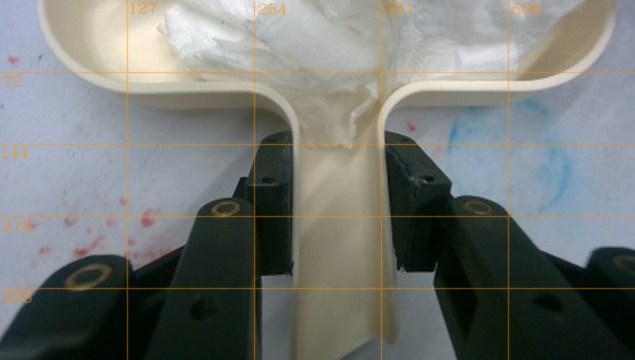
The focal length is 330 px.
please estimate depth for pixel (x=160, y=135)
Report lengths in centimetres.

11.4

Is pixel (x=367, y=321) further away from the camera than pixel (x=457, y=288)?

Yes

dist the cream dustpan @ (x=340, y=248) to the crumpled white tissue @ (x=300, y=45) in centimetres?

5.9

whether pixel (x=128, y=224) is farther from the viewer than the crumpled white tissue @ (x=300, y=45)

Yes

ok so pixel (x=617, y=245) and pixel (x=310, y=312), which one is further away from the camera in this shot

pixel (x=617, y=245)

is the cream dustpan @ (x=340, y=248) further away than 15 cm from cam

No

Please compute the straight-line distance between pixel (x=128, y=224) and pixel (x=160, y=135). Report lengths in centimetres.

3.2

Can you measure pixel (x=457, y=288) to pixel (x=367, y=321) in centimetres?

3.5

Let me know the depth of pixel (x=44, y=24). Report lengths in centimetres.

8.7

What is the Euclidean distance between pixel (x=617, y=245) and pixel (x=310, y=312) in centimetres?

11.2

